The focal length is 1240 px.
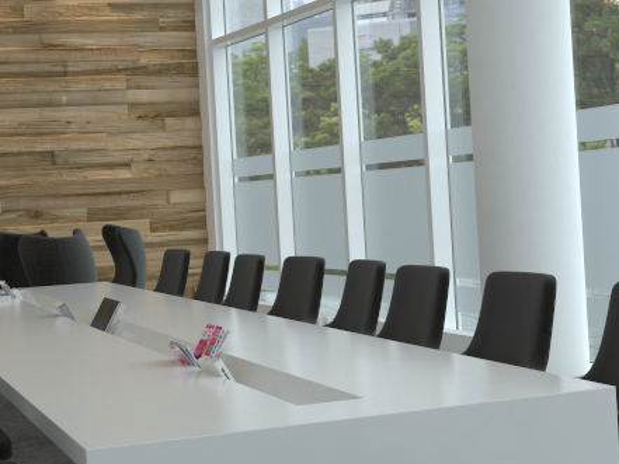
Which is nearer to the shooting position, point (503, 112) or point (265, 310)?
point (503, 112)

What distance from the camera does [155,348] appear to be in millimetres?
5566

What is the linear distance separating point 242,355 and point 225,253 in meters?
3.78

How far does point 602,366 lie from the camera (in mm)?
4323

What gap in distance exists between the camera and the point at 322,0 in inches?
467

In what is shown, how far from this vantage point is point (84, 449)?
2992mm

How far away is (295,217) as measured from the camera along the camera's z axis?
43.0ft

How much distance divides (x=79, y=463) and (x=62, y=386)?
1026 mm

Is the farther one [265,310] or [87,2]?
[87,2]

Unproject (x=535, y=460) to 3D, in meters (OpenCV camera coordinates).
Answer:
(0.61, 0.62, 3.44)

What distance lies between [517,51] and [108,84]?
24.6ft

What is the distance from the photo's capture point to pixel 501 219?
7847mm

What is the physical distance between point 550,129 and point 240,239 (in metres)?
7.08

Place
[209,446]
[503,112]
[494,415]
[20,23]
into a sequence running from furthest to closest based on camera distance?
[20,23] > [503,112] > [494,415] > [209,446]

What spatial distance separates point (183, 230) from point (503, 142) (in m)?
7.36

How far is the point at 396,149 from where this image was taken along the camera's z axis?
11043 millimetres

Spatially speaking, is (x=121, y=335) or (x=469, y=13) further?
(x=469, y=13)

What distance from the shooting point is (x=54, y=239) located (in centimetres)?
992

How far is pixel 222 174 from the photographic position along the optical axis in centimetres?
1447

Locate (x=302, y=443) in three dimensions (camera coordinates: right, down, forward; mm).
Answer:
(-19, 539, 3187)

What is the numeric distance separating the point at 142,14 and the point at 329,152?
11.5 feet

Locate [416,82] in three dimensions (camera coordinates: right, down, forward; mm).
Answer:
(907, -1283, 10651)

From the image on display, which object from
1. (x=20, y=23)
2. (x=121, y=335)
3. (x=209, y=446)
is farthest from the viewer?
(x=20, y=23)
